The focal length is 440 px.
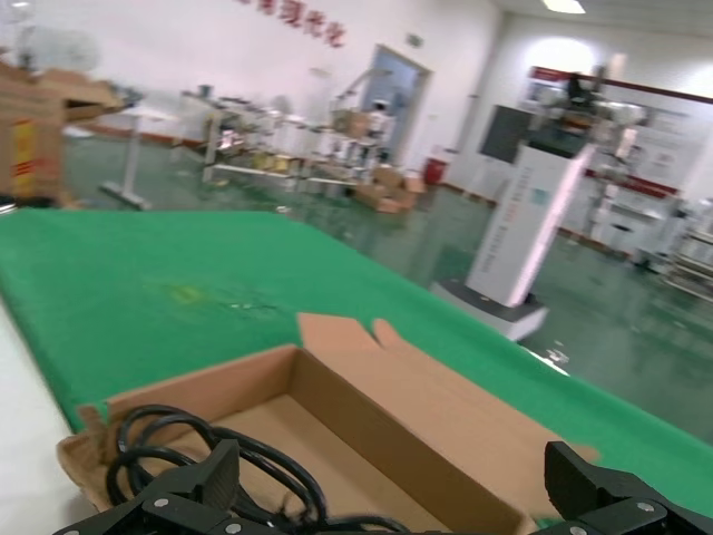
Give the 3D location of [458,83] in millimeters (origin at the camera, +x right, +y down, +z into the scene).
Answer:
(1515, -2847, 6613)

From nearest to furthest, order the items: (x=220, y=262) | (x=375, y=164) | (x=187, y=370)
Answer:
1. (x=187, y=370)
2. (x=220, y=262)
3. (x=375, y=164)

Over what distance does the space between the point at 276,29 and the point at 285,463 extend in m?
5.284

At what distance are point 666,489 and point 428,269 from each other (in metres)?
3.117

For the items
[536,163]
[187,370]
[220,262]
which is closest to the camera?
[187,370]

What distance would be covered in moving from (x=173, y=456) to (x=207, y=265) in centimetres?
41.1

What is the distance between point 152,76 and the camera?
13.680ft

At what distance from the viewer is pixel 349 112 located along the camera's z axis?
4878 mm

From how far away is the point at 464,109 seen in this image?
22.533 feet

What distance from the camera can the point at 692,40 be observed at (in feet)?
17.124

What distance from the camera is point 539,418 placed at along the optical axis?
52.5cm

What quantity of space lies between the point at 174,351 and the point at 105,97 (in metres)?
1.758

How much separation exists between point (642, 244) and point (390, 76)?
12.750 feet

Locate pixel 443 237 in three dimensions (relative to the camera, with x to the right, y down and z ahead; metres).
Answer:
(0.883, -0.334, 4.544)

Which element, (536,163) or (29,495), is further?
(536,163)

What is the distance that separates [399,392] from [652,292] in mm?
5220

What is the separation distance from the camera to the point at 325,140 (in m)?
5.412

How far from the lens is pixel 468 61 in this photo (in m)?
6.569

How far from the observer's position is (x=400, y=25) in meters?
5.619

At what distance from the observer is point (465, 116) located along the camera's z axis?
6.865 m

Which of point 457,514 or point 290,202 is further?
point 290,202

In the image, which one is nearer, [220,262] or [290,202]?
[220,262]

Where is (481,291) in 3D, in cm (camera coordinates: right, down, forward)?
(69.6, 12.1, 247.5)
